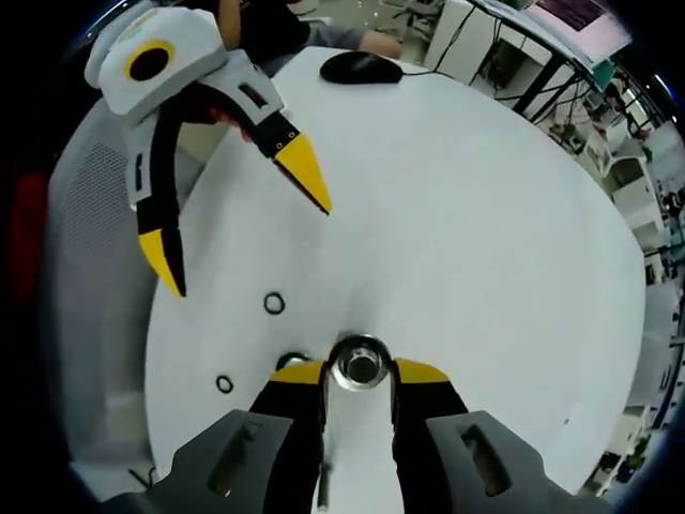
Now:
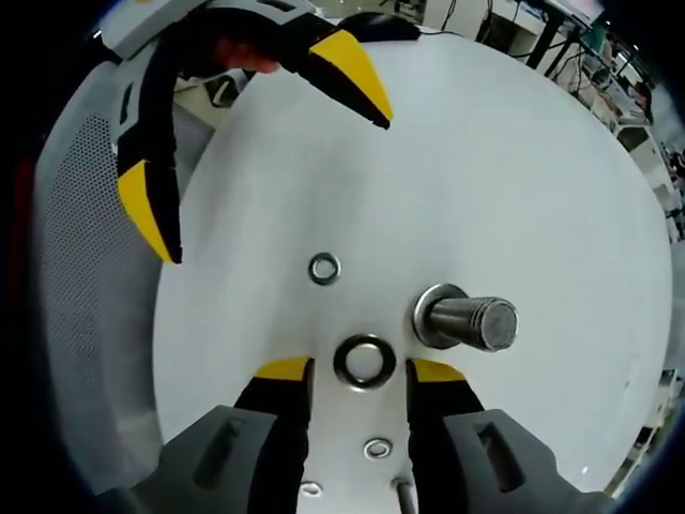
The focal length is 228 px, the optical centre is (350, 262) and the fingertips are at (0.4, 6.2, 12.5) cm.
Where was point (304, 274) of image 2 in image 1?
[261, 305]
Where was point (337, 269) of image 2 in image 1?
[284, 305]
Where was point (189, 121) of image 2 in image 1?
[184, 158]
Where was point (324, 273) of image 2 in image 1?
[274, 307]
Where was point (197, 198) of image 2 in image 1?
[189, 228]
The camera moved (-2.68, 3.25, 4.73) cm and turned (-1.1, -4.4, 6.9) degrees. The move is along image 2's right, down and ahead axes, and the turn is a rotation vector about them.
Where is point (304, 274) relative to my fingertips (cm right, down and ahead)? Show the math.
Match in image 1: (261, 305)
Lens distortion: too large to triangulate
Depth by eye ≈ 13.2 cm
Right of the camera = (x - centre x) * depth / focal length = (304 - 350) * 13.2 / 228 = -2.7 cm
Down from the camera = (y - centre y) * depth / focal length = (274 - 262) * 13.2 / 228 = 0.7 cm
Offset = (right, down, depth) - fingertips = (-2.7, 0.7, 13.2) - (0.4, 6.2, 12.5) = (-3.1, -5.5, 0.7) cm
Would the fingertips close on that exact spot? no
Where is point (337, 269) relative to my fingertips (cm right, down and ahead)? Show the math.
Match in image 1: (284, 305)
Lens distortion: too large to triangulate
Depth by eye ≈ 13.1 cm
Right of the camera = (x - centre x) * depth / focal length = (337 - 350) * 13.1 / 228 = -0.7 cm
Down from the camera = (y - centre y) * depth / focal length = (269 - 262) * 13.1 / 228 = 0.4 cm
Offset = (right, down, depth) - fingertips = (-0.7, 0.4, 13.1) - (0.4, 6.2, 12.5) = (-1.1, -5.8, 0.6) cm
Would the fingertips close on that exact spot? no
